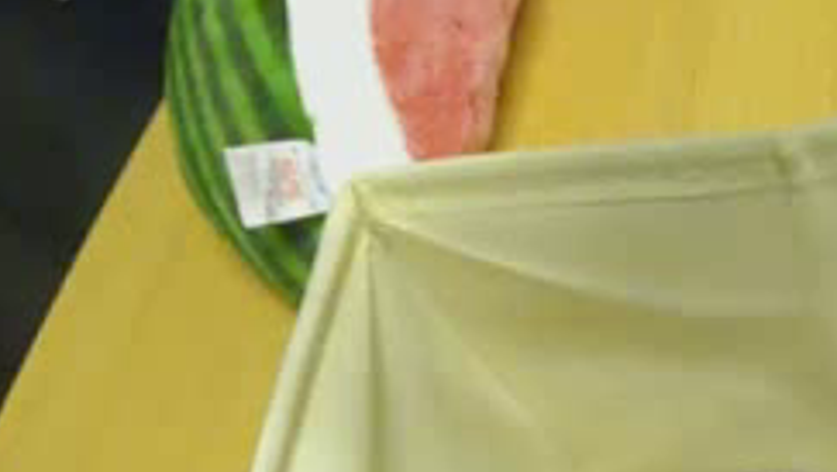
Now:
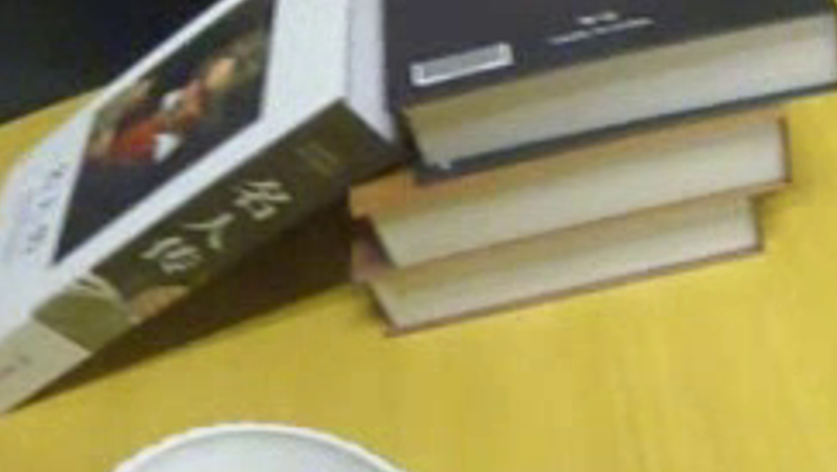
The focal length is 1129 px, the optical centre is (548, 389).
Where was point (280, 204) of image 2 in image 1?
out of view
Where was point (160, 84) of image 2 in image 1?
out of view
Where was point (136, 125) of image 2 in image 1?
out of view
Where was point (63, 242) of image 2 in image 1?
out of view
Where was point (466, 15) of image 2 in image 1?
out of view
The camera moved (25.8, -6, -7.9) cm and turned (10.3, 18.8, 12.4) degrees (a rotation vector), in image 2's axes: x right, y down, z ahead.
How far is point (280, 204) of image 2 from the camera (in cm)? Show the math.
Match in image 1: out of view, so can't triangulate
Estimated depth ≈ 42.1 cm
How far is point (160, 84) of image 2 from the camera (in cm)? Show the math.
Match in image 1: out of view, so can't triangulate
Estimated depth ≈ 50.6 cm
